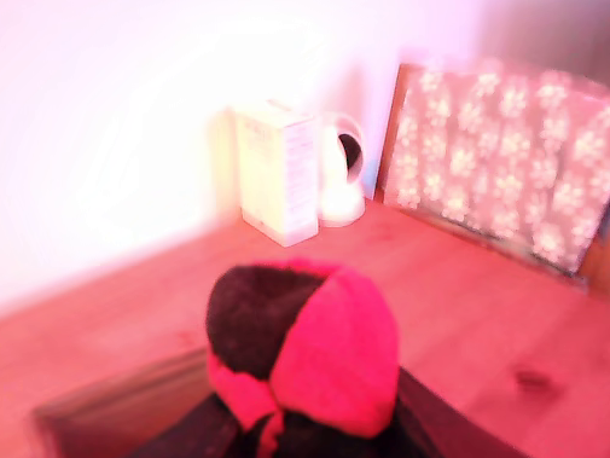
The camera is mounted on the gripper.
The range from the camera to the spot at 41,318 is 57.8 cm.
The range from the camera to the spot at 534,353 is 52.4 cm.
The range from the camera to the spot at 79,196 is 58.9 cm.
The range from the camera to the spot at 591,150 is 61.5 cm.
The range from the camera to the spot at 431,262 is 66.5 cm.
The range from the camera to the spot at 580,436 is 43.8 cm.
